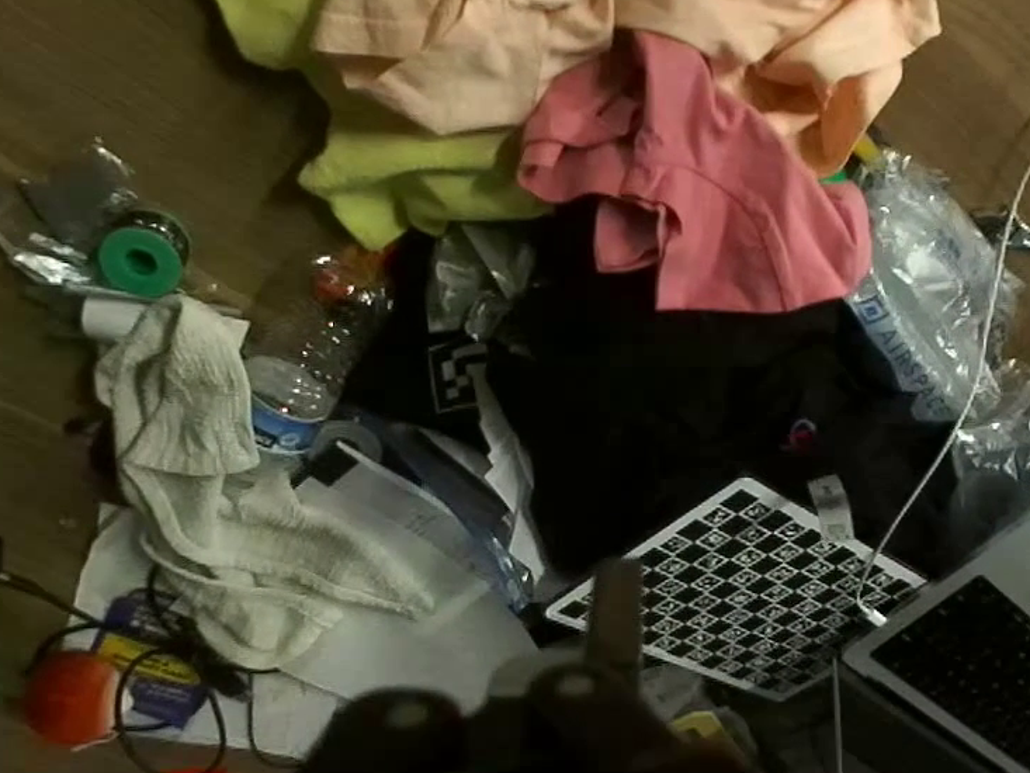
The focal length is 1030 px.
Taking depth into account, the off-white textured towel at 270,561 and the silver laptop at 952,652 are 0.549 m apart.
From the viewpoint of this photo, the yellow-green cloth at 402,177 is 0.653 m away.
At its longest, the pink cloth at 645,139 measures roughly 0.201 m.
The width of the pink cloth at 645,139 is 0.116 m.
Along the camera's viewing axis, the pink cloth at 645,139 is 0.584 m out.
From the camera's viewpoint, the farther of the silver laptop at 952,652 and the peach cloth at 451,37 is the silver laptop.
